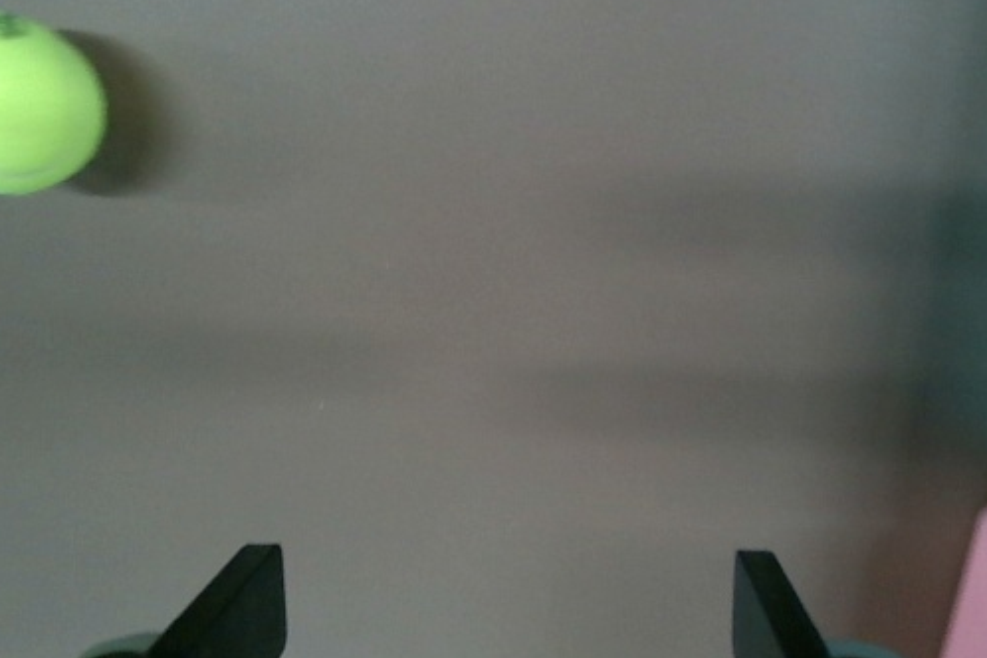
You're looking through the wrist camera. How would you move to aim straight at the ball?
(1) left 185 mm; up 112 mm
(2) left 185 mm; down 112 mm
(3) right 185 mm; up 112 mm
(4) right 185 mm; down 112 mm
1
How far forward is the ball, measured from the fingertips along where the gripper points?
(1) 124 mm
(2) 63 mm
1
